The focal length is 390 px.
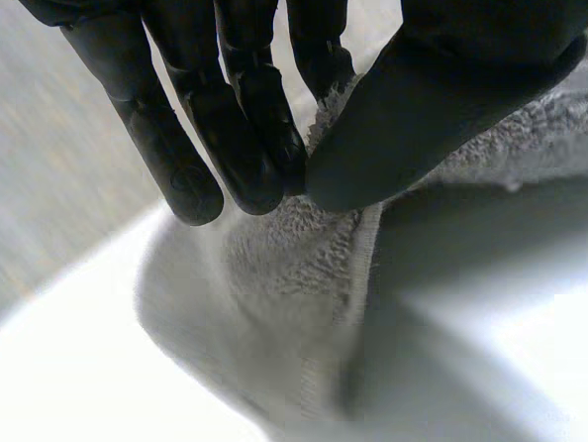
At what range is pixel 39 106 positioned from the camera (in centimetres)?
55.5

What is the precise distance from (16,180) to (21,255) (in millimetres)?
113

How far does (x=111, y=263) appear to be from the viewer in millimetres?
537

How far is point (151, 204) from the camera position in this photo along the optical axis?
2.113 ft

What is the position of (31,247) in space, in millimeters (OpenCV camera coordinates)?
(-398, 40, 592)

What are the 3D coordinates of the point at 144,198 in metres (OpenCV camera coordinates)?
(-0.244, -0.036, 0.637)

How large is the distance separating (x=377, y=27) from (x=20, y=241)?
0.705 meters

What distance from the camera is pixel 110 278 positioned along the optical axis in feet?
1.599

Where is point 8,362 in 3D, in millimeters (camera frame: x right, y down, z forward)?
(-325, 161, 446)

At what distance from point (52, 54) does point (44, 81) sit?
41mm

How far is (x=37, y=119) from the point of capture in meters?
0.557

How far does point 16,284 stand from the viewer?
596 millimetres

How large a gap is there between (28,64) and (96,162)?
0.503 ft

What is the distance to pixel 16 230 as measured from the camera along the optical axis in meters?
0.579

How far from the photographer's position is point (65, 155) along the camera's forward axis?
0.581 meters

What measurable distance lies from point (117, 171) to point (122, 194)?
1.45 inches

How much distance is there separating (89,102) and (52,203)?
16.2 cm

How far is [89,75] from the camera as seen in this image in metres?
0.568
